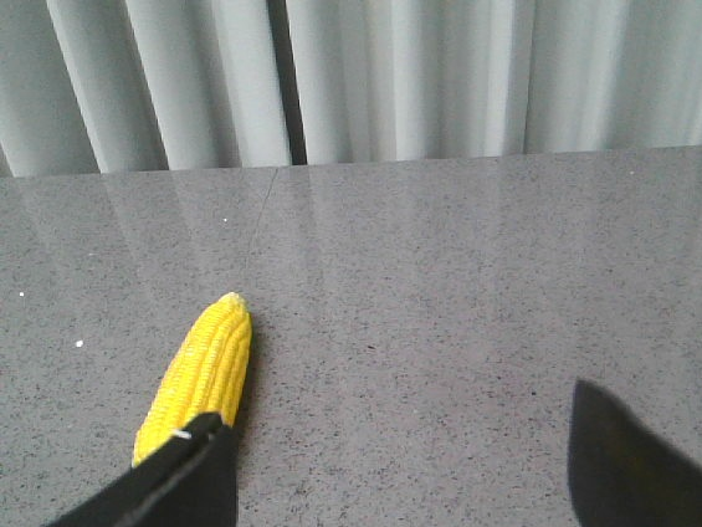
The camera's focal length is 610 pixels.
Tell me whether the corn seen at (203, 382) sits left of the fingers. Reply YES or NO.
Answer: YES
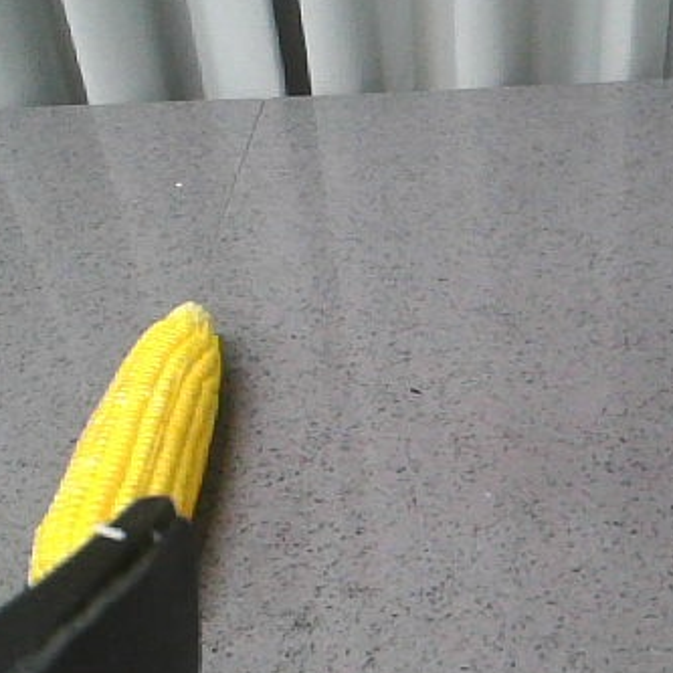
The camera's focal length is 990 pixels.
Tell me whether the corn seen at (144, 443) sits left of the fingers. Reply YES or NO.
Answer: YES
